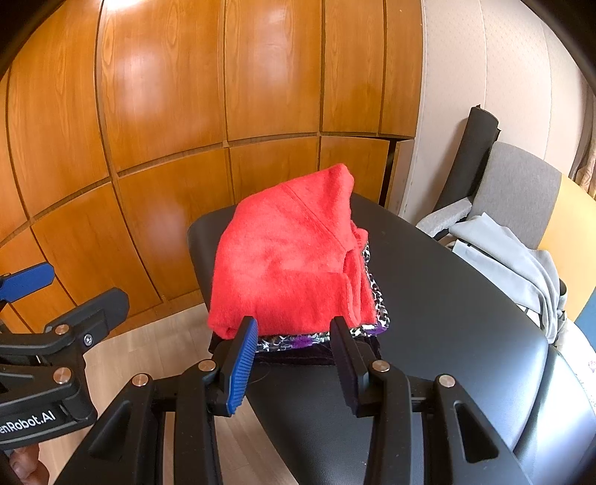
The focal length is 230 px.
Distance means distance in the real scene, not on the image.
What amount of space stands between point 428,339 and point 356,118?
85.5 cm

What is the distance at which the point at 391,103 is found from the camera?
2.661 ft

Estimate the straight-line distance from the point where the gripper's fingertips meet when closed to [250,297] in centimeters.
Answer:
12.5

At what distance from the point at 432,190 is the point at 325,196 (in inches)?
46.24

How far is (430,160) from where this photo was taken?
1073 millimetres

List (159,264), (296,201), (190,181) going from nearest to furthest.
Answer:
1. (296,201)
2. (190,181)
3. (159,264)

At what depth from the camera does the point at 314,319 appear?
24.0 cm

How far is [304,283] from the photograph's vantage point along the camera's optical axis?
0.830 feet

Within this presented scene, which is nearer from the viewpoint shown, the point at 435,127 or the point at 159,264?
the point at 159,264

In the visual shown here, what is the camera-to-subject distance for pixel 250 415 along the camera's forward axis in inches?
27.44

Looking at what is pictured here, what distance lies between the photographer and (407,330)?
323 millimetres

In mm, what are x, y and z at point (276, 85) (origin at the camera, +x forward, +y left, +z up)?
(571, 51, 549)

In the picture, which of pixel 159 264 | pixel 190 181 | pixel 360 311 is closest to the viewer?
pixel 360 311

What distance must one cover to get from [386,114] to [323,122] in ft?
1.22

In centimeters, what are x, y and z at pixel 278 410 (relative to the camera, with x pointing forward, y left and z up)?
(23.5, 1.7, -18.0)

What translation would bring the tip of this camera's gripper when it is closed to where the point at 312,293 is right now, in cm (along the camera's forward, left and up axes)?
(11.7, -2.0, 0.0)

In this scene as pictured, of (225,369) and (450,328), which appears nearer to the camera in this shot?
(225,369)

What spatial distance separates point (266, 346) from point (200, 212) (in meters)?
0.59

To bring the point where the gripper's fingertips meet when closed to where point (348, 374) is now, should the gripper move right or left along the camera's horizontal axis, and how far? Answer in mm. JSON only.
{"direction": "right", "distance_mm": 22}

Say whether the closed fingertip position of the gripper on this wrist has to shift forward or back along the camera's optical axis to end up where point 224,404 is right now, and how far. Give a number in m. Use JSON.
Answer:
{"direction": "back", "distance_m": 0.058}

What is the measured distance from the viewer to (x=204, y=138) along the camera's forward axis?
57.4cm

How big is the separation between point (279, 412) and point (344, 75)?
981mm

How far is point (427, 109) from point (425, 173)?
0.39 meters

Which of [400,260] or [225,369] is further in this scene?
[400,260]

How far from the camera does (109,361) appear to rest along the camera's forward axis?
709 mm

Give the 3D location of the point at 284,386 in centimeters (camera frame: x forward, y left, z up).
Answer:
(25.9, 1.0, -15.9)

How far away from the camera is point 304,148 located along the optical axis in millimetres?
769
